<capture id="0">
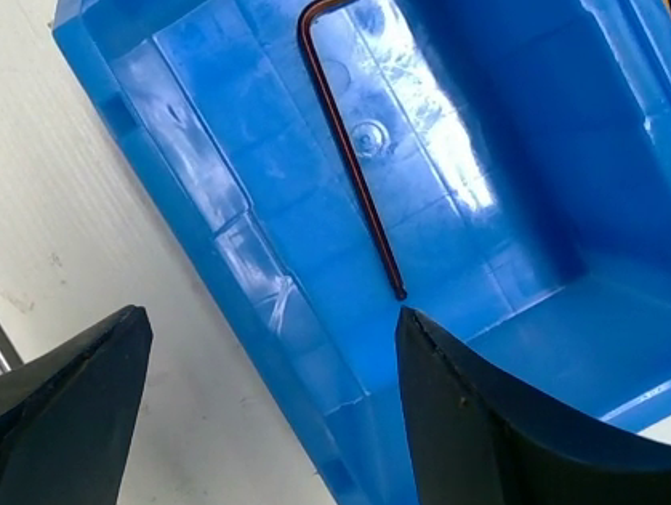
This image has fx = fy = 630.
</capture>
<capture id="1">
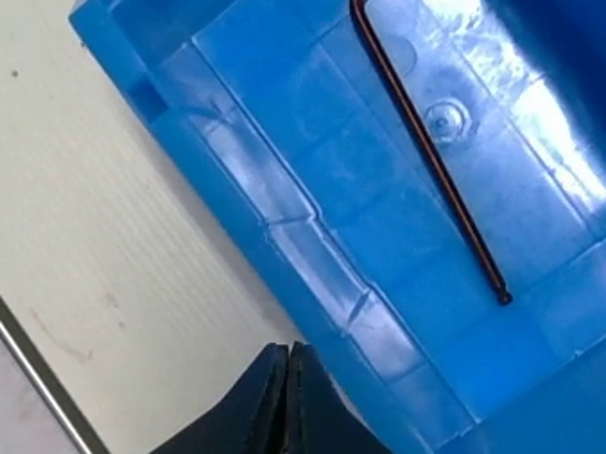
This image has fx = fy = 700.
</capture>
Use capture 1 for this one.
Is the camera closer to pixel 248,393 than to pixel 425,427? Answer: yes
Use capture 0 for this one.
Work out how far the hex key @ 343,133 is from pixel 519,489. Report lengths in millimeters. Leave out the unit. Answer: 238
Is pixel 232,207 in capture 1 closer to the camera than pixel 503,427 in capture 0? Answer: no
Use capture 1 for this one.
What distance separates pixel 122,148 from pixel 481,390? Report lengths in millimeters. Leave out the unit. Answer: 186
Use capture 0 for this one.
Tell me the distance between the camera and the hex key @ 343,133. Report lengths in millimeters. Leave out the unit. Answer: 294
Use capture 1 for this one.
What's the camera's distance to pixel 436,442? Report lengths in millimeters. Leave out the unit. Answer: 287
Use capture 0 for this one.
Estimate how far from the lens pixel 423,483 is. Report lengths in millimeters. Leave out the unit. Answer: 123
